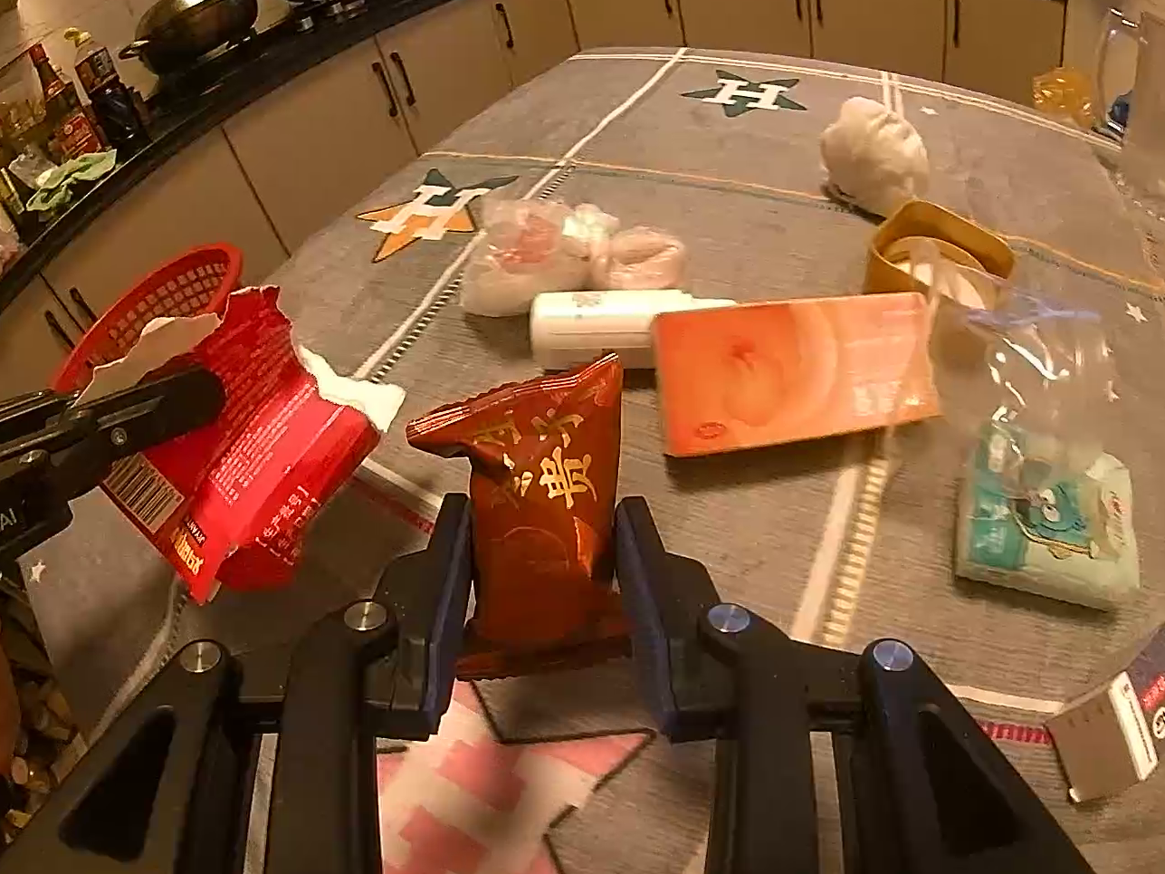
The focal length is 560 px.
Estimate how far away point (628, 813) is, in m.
0.108
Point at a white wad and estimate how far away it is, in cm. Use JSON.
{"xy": [876, 167], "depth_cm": 23.1}
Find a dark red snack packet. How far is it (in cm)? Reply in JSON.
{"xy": [550, 493], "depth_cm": 10.4}
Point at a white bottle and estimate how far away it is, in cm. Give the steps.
Pixel: (605, 325)
Endpoints: (631, 291), (632, 369)
Apparent size = sqrt((632 - 631)^2 + (369 - 291)^2) = 78 px
Physical size: about 2.9 cm
Distance from the camera = focal length * physical size / apparent size = 560 * 2.9 / 78 = 20.8 cm
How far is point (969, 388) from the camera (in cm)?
15.0
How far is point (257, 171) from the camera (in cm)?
85.2
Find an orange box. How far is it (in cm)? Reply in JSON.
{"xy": [795, 375], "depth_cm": 16.5}
